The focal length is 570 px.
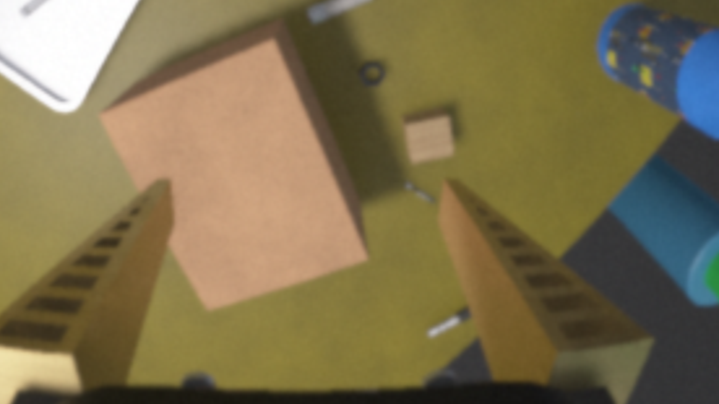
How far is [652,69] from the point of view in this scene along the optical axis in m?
0.325

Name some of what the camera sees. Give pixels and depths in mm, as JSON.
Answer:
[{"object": "box", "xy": [243, 168], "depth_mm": 332}, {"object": "tray", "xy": [71, 19], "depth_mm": 355}, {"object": "bottle", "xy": [702, 74], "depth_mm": 277}, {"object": "battery", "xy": [339, 3], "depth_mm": 361}, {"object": "block", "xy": [428, 134], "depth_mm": 394}]

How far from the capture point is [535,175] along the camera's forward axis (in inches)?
17.34

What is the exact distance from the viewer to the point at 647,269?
1.293 metres

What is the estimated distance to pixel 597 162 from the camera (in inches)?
17.33

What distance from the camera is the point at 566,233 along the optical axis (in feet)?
1.534

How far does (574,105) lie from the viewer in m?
0.417
